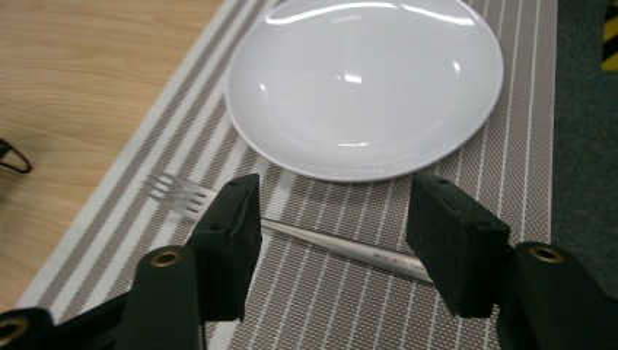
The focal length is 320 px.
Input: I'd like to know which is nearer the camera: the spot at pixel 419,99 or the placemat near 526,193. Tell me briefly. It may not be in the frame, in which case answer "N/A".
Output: The placemat near 526,193 is closer.
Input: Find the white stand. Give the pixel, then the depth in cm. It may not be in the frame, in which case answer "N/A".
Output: N/A
